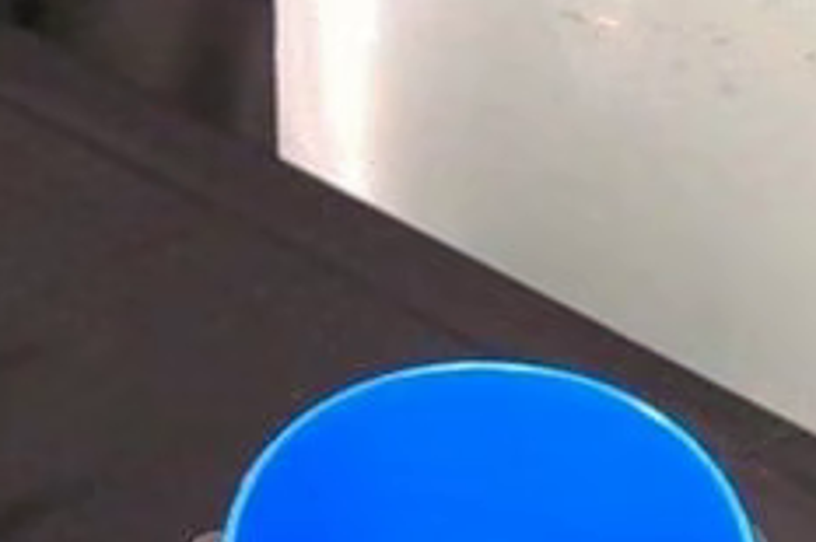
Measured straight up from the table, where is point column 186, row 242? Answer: It's 0.000 m up.
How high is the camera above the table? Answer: It's 0.293 m up.
